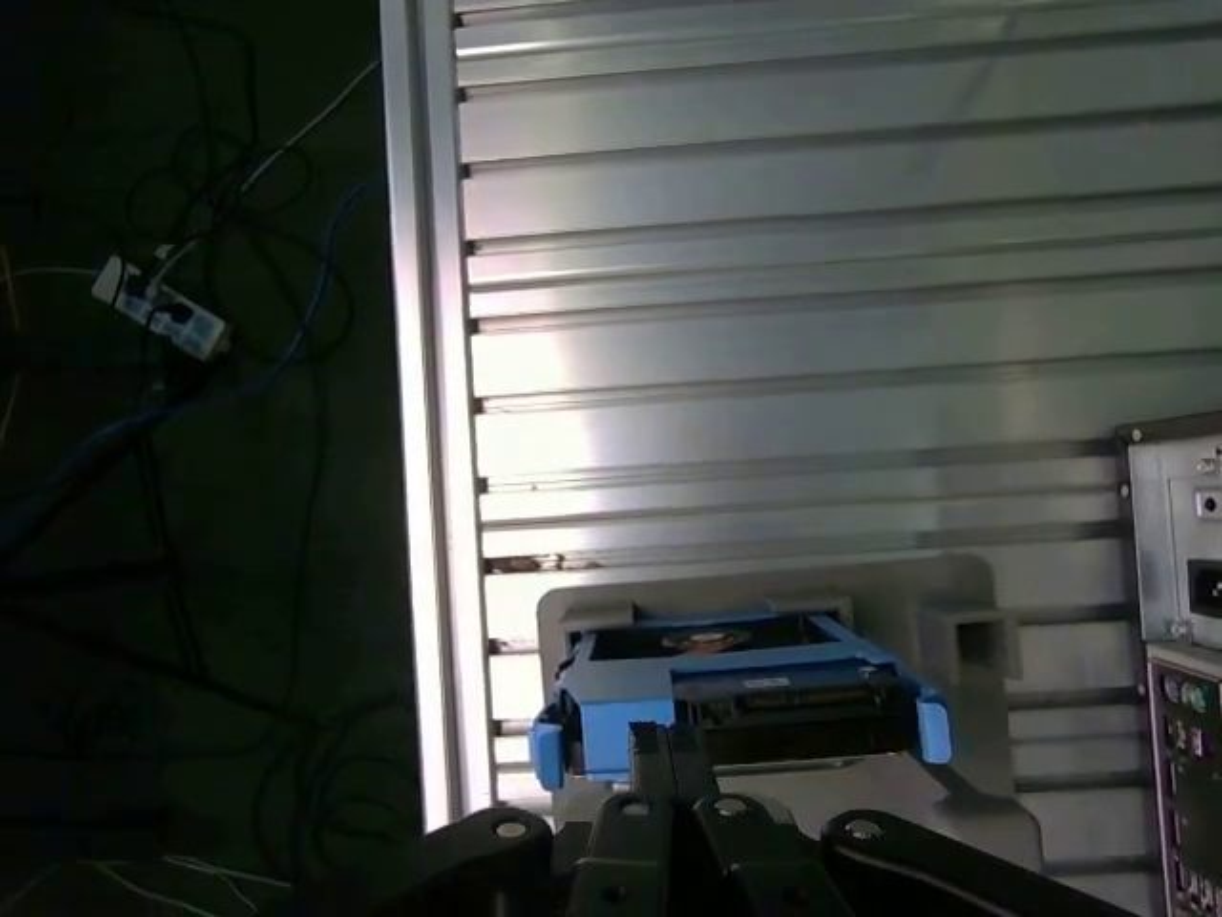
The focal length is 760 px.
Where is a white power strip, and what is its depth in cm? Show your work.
Location: (161, 310)
Opposite edges: (100, 272), (227, 351)
Size in the image = √((227 - 100)² + (351 - 272)²) = 150 px
Actual size ≈ 24.5 cm
Depth = focal length · actual size / size in the image = 760 · 24.5 / 150 = 124.1 cm
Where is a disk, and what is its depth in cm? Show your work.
Location: (764, 702)
Opposite edges: (540, 711), (929, 682)
Size in the image = √((929 - 540)² + (711 - 682)²) = 390 px
Actual size ≈ 11.6 cm
Depth = focal length · actual size / size in the image = 760 · 11.6 / 390 = 22.6 cm
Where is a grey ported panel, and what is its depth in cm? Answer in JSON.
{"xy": [1175, 650], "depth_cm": 32.9}
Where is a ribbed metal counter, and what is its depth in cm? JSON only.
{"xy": [764, 287], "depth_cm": 37.2}
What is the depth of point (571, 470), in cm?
37.5
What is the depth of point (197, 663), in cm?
121.8
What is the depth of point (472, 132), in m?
0.381
